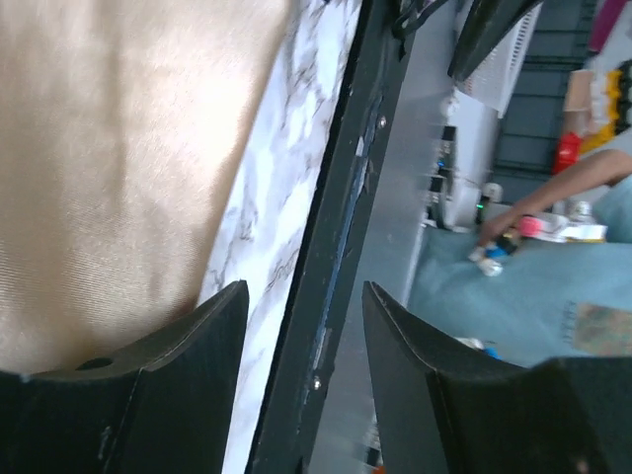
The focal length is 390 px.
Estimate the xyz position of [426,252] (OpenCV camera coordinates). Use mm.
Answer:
(279, 27, 1004)

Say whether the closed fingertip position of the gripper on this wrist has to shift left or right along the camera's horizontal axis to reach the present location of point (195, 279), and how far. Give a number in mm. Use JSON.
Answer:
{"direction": "left", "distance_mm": 45}

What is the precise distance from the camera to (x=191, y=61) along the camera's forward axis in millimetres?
133

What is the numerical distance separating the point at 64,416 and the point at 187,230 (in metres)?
0.105

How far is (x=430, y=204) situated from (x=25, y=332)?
2.539 ft

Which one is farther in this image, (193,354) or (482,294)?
(482,294)

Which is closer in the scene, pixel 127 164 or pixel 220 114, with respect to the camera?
pixel 127 164

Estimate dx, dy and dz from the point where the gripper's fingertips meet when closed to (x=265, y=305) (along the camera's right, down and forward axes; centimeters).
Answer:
(-2.5, 1.8, 7.5)

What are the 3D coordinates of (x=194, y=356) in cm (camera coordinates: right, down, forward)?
(-2.9, 2.7, 8.9)

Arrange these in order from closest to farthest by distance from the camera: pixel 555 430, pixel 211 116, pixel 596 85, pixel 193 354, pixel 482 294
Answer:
pixel 555 430 < pixel 193 354 < pixel 211 116 < pixel 482 294 < pixel 596 85

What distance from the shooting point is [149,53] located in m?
0.116

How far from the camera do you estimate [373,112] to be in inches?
13.33

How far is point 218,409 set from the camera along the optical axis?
109 mm

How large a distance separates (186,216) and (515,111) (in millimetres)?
2388

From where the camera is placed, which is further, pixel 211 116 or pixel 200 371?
pixel 211 116

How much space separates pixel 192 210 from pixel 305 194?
0.105 meters

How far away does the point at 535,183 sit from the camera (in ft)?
6.754

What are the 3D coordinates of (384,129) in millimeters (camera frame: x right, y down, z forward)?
(64, -108, 374)

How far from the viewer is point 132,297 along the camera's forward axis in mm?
130

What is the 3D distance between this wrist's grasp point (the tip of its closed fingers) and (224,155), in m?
0.065

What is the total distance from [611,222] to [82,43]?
1044 millimetres

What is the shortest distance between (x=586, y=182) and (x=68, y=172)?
3.415 feet

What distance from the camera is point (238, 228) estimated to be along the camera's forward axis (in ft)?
0.599

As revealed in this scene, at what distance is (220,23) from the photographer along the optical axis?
14.3 cm

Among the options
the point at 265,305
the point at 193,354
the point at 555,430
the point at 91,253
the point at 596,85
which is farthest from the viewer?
the point at 596,85

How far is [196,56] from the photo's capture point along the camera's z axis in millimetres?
134

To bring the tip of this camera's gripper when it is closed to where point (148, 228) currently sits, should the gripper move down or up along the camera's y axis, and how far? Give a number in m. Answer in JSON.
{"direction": "up", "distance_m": 0.023}
